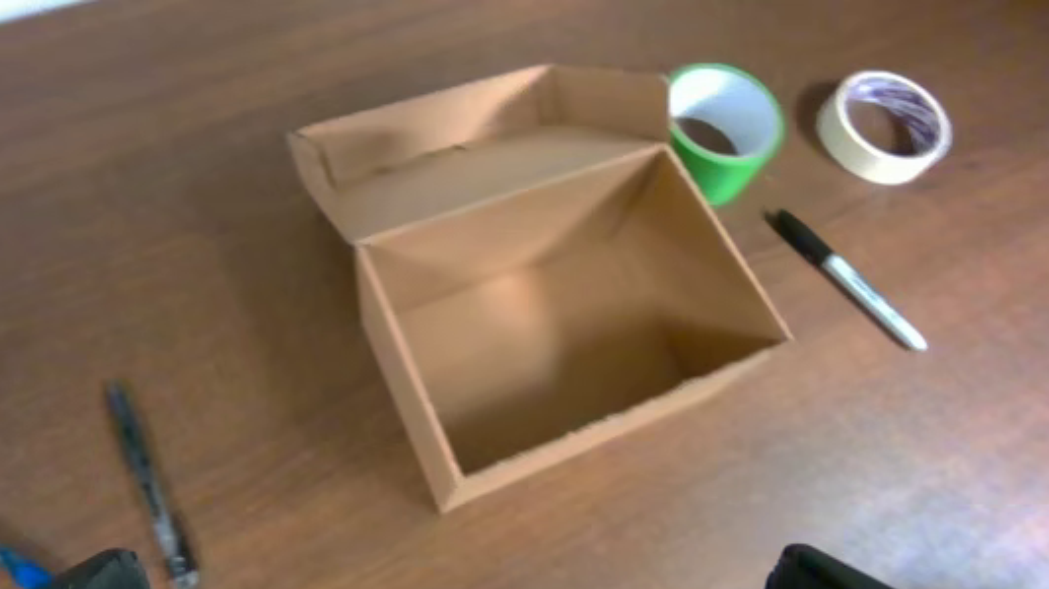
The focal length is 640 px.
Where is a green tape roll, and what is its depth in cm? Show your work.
Position in the image: (716, 97)
Opposite edges: (686, 67), (756, 171)
Span in pixels = √((756 - 686)² + (171 - 67)²) = 125 px
Real span ≈ 9.3 cm
Depth = focal length × real span / span in pixels = 640 × 9.3 / 125 = 47.6 cm
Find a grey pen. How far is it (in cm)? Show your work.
Position in the image: (809, 245)
Opposite edges: (775, 214), (924, 349)
Span in pixels = √((924 - 775)² + (349 - 214)²) = 201 px
Real span ≈ 14.0 cm
Depth = focal length × real span / span in pixels = 640 × 14.0 / 201 = 44.6 cm
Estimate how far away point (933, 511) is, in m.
0.411
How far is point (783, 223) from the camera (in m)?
0.473
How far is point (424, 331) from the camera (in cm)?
42.0
